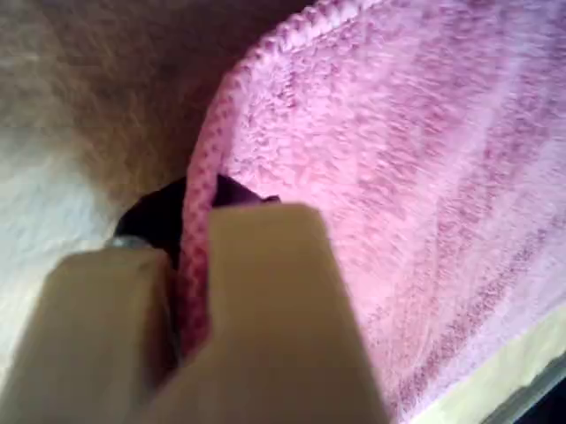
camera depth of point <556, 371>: 0.611 metres
